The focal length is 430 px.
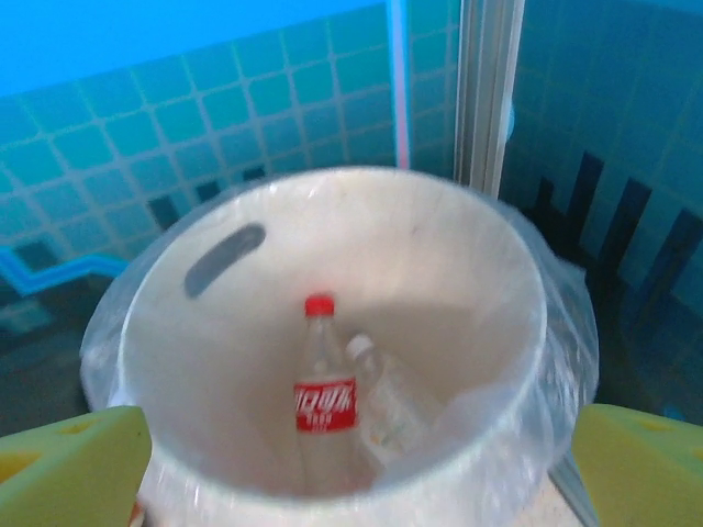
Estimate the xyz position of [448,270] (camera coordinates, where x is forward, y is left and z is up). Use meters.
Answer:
(0.370, -0.082, -0.002)

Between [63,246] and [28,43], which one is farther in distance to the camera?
[63,246]

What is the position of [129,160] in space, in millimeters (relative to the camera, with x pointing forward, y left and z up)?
(344, 181, 86)

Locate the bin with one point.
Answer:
(483, 362)

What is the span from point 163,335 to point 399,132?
11.01 inches

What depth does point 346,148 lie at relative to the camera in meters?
0.410

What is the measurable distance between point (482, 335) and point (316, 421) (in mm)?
170

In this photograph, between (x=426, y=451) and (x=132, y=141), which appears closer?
(x=426, y=451)

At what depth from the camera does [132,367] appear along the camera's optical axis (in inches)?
9.86

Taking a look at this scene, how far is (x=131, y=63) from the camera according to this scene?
303 mm

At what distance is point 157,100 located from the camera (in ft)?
1.064

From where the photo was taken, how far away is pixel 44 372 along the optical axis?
43.8 cm

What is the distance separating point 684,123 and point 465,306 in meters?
0.194

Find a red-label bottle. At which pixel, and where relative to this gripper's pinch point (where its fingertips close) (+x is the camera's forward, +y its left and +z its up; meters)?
[324,406], offset (0.301, 0.027, -0.093)

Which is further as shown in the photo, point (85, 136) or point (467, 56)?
point (467, 56)

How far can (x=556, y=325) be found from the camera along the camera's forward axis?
0.228 m

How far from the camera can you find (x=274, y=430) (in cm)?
40.1

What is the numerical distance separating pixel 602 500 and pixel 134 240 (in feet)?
1.309

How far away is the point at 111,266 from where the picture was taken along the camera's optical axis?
395 millimetres
